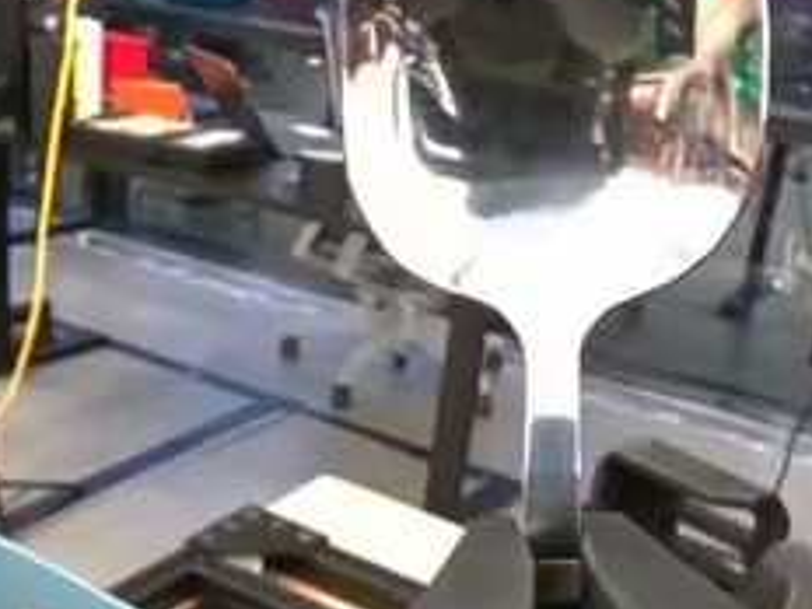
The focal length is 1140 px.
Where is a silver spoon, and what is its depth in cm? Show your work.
Pixel: (554, 68)
Edge pixels: (348, 141), (761, 141)
Size in pixels = 761 - 348 = 413 px
Physical size ≈ 3.9 cm
Distance = focal length × physical size / size in pixels = 1140 × 3.9 / 413 = 10.8 cm
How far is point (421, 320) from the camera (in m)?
3.472
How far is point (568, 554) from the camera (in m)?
0.097
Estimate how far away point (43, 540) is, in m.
2.350
